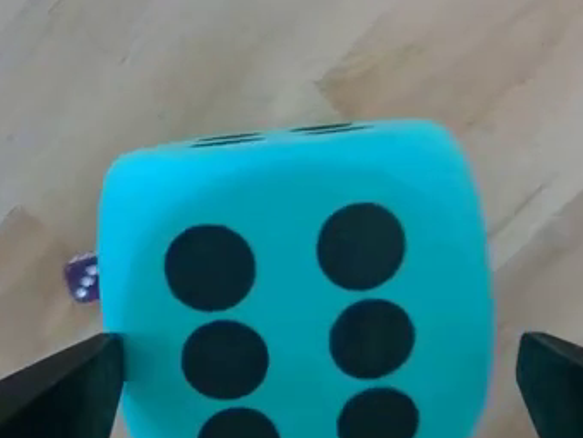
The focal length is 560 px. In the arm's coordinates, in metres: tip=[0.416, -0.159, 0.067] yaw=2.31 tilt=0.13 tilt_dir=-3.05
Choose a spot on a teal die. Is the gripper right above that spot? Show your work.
Teal die: at (294, 313)
Spot straight below the gripper: (321, 346)
Error right in the picture: about -0.006 m
Error up in the picture: about 0.007 m
Picture right, in the arm's axes = (cos(yaw), sin(yaw)) = (cos(2.31), sin(2.31)) = (-0.674, 0.739)
Picture up, in the arm's axes = (-sin(yaw), cos(yaw)) = (-0.739, -0.674)
Move = error right * picture right + error up * picture up = -0.006 * (-0.674, 0.739) + 0.007 * (-0.739, -0.674) = (-0.001, -0.009) m
Target = tip + move = (0.416, -0.159) + (-0.001, -0.009) = (0.415, -0.168) m
Length of the move = sqrt((-0.001)^2 + (-0.009)^2) = 0.009 m
Lined up (within 0.02 m)? 0.009 < 0.02, so yes
